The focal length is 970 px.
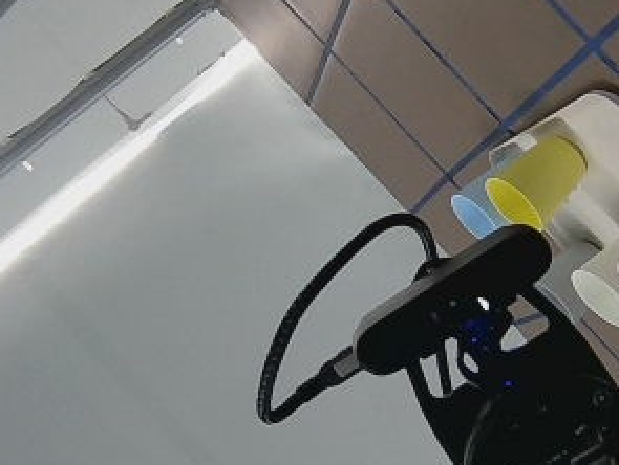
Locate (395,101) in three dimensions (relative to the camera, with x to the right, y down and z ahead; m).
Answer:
(0.114, -0.173, 1.276)

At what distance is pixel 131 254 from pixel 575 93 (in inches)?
68.40

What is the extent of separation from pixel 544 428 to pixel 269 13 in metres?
1.145

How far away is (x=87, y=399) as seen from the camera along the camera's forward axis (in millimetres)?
2406

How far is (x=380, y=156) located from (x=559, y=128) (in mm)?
507

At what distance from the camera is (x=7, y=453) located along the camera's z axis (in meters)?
2.370

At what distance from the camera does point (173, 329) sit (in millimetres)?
2454

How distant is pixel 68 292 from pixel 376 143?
1.270 metres

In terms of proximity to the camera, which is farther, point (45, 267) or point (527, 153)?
point (45, 267)

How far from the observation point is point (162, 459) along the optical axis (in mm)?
2381

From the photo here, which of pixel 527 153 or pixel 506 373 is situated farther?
pixel 527 153

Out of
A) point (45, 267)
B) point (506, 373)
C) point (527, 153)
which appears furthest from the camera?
point (45, 267)

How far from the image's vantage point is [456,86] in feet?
3.626

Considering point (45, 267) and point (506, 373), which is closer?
point (506, 373)

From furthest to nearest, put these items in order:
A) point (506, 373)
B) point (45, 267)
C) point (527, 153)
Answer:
point (45, 267)
point (527, 153)
point (506, 373)

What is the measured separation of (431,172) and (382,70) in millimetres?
187

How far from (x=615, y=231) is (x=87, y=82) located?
32.49 inches

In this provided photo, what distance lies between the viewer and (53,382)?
2.413m

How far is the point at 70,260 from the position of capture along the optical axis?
97.74 inches

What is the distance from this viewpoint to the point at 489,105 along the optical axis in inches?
42.29

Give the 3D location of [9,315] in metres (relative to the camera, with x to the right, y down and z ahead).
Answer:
(-0.741, 0.206, 2.444)

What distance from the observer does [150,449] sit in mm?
2386

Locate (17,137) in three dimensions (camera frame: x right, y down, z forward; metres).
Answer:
(-0.427, -0.140, 1.456)
